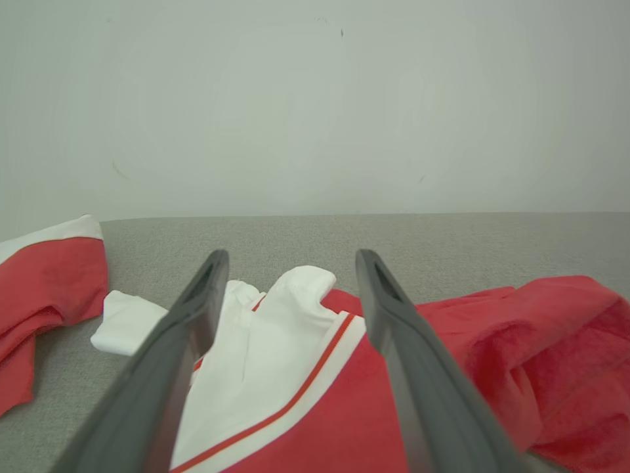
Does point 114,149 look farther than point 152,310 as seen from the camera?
Yes

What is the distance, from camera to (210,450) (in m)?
0.169

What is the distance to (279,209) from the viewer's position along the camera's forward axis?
605mm

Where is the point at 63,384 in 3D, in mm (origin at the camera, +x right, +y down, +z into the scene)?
(-172, 102, 203)

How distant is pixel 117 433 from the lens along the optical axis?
0.053 metres

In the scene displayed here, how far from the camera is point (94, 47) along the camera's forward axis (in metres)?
0.438

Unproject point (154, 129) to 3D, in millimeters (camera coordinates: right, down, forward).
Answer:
(-267, -178, 506)

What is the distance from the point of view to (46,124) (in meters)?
0.475

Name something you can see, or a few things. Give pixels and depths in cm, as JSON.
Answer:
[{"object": "red bulk", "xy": [524, 355], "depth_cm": 15.0}]

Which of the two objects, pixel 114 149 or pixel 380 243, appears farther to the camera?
pixel 114 149

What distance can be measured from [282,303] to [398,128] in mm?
461

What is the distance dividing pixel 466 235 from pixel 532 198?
367mm

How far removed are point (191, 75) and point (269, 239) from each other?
310mm

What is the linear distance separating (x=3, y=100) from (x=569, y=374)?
29.77 inches

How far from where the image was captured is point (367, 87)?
52.6cm

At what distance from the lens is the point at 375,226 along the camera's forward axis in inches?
16.63

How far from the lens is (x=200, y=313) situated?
0.080m
